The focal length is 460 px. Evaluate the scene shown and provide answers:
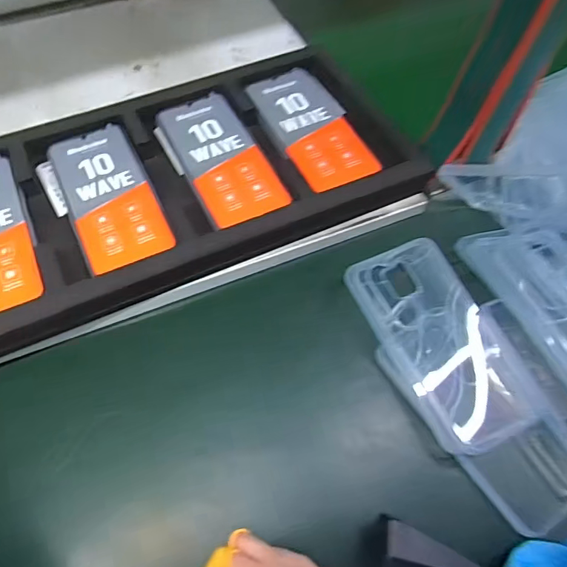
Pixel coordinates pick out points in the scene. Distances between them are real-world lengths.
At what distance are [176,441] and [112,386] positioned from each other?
7.0 cm

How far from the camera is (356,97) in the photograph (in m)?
0.504

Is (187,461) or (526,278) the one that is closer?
(187,461)

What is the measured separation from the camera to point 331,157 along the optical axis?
46.0cm

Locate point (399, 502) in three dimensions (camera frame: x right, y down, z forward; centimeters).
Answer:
(8.6, 16.4, 35.9)

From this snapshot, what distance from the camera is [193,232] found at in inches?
16.15

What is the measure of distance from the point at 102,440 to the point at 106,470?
0.077 ft

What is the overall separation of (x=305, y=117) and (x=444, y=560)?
0.403m

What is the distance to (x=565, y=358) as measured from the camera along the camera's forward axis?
38.8 cm

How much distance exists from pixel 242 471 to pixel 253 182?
0.255 meters

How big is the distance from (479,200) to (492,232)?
6.0 centimetres

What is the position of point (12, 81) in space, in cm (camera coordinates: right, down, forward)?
(-32.8, -24.5, 53.4)

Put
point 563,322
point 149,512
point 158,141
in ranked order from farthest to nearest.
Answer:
point 158,141 → point 563,322 → point 149,512

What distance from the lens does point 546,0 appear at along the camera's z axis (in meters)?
0.337

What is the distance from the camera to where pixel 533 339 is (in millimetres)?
401

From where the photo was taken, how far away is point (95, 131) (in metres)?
0.458

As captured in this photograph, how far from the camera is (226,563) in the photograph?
0.300 m

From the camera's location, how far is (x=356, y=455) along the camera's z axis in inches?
14.53

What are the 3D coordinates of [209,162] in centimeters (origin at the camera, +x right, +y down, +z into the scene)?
(-7.3, -11.9, 45.1)

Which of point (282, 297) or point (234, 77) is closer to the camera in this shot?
point (282, 297)

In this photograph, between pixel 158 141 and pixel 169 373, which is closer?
pixel 169 373

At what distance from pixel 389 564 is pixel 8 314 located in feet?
1.086

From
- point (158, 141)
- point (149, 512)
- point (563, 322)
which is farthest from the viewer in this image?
point (158, 141)
